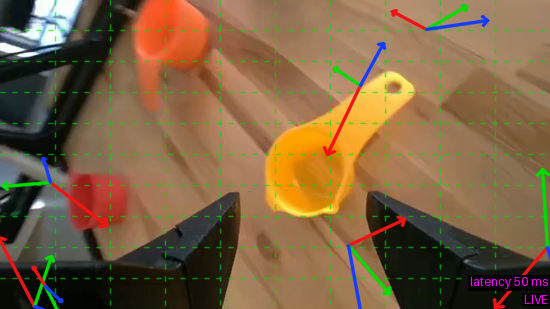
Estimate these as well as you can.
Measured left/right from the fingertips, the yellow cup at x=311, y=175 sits eighteen millimetres right.
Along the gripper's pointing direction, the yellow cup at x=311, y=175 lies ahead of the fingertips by one hundred forty-one millimetres.
